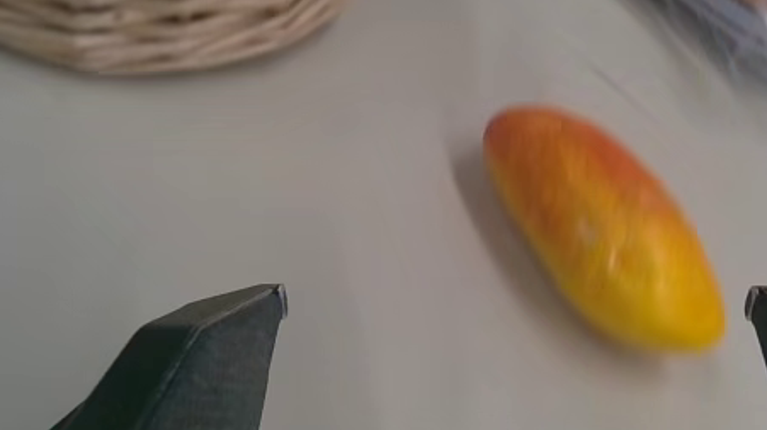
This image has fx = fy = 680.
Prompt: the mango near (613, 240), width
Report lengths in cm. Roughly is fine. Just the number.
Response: 5

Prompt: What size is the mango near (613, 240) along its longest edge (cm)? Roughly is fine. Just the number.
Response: 11

